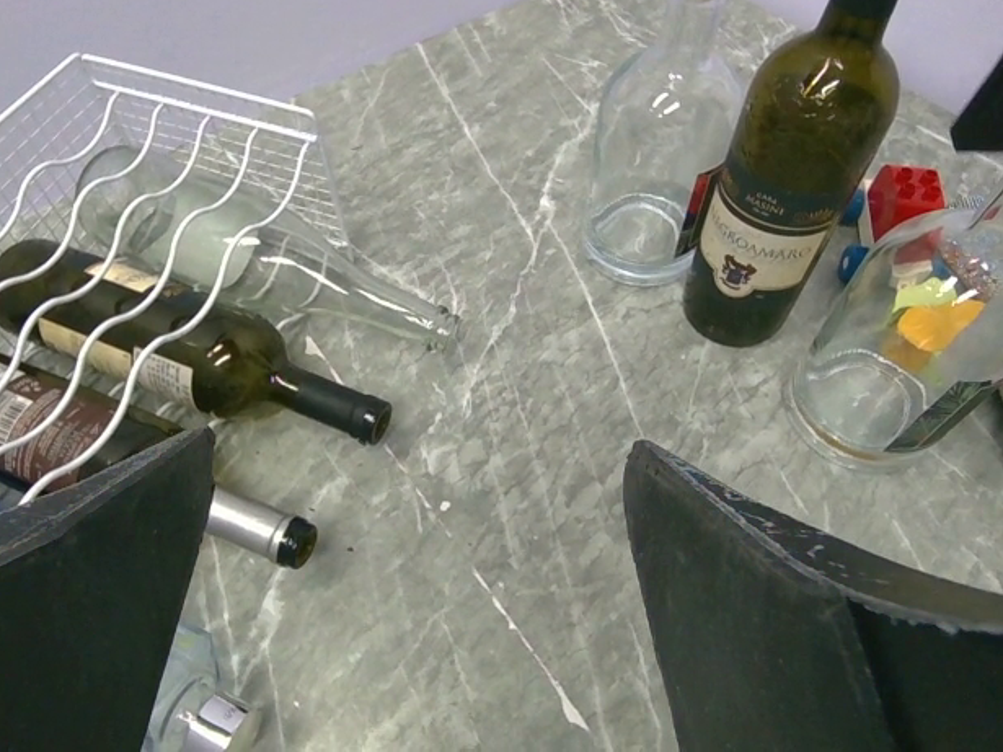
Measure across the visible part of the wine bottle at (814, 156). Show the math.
True span ≈ 7.1 cm
Edges: (741, 118), (858, 180)
Apparent span = √((858 − 741)² + (180 − 118)²) = 132 px
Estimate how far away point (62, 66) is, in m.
0.498
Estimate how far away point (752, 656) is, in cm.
9.0
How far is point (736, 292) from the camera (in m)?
0.462
